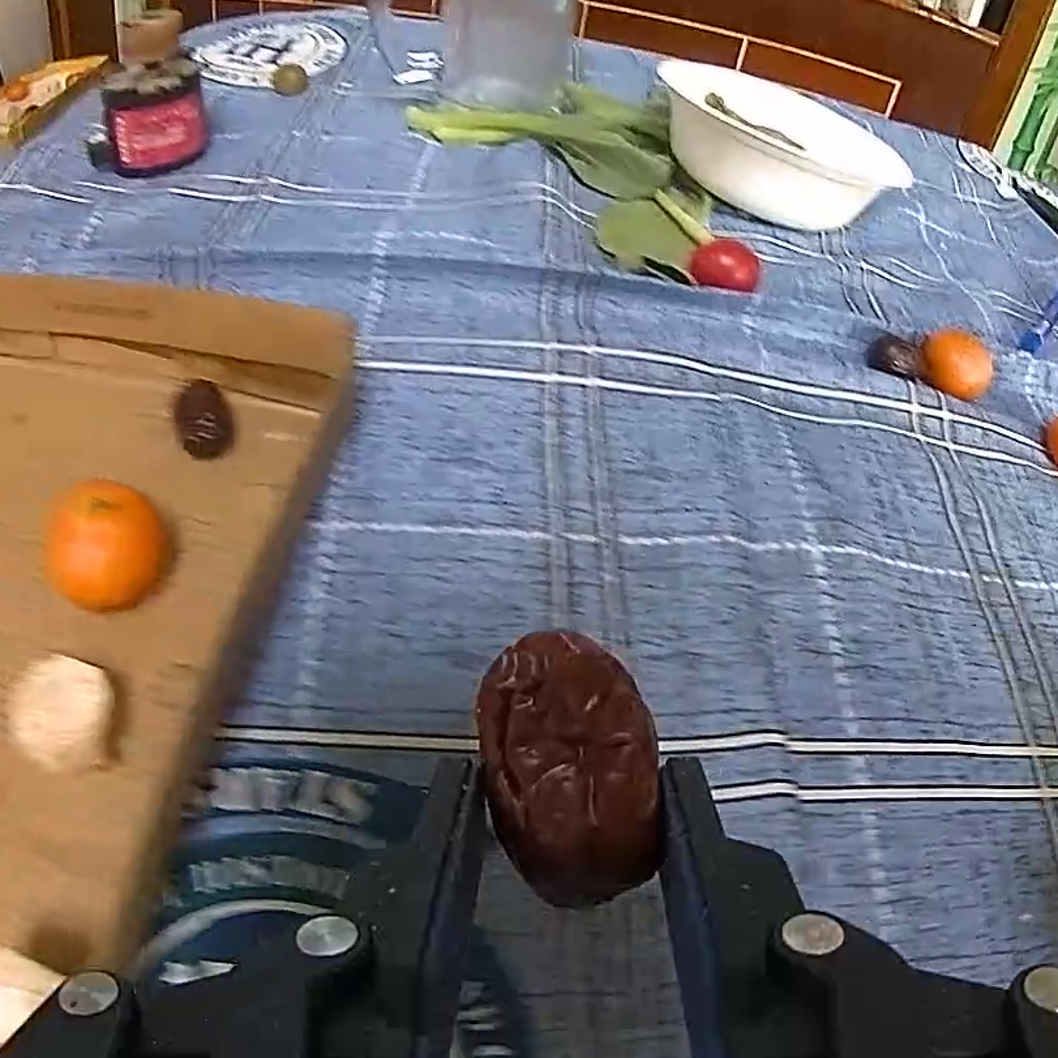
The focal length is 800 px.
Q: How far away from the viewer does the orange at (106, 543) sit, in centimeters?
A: Approx. 18 cm.
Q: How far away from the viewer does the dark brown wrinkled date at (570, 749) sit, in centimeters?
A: Approx. 11 cm.
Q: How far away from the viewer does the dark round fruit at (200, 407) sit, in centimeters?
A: Approx. 23 cm.
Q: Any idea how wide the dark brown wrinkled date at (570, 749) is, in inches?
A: Approx. 1 in.
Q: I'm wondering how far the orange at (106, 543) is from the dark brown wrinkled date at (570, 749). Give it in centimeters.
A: Approx. 14 cm.
